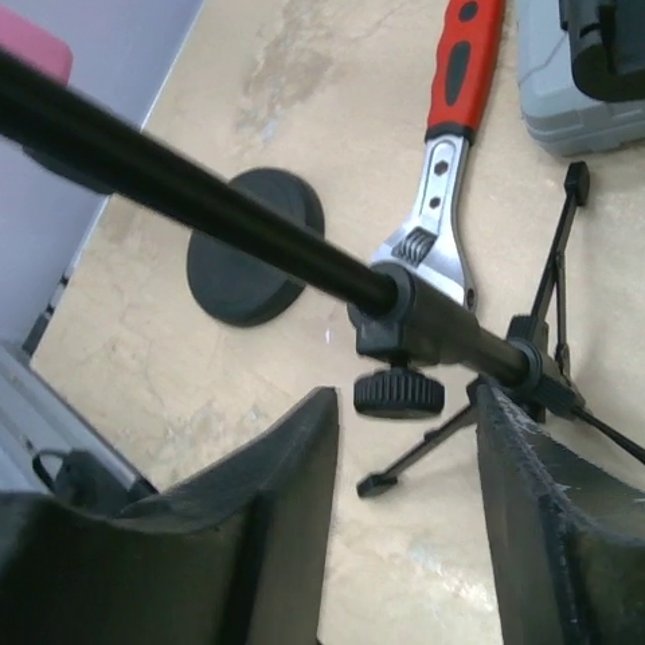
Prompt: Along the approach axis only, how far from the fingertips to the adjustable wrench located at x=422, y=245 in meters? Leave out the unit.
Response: 0.165

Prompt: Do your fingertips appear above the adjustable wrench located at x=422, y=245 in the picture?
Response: no

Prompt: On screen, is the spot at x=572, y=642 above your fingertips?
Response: no

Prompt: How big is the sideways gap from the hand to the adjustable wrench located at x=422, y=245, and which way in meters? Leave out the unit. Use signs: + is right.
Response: 0.008

